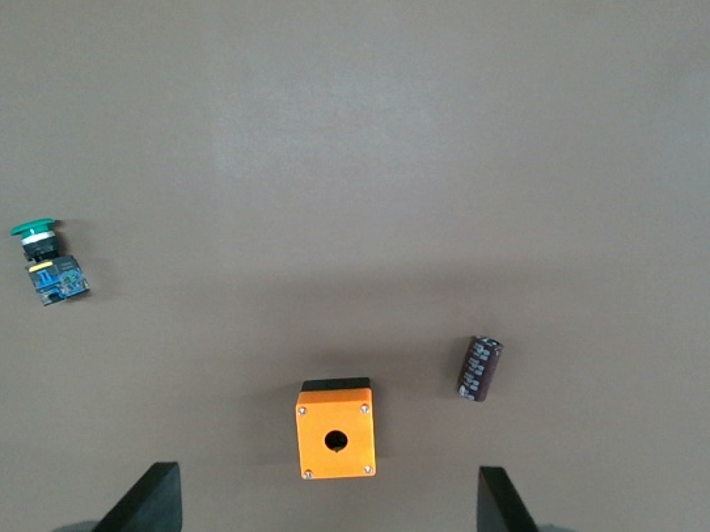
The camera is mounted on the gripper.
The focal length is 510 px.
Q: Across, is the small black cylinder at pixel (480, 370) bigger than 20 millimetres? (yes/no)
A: yes
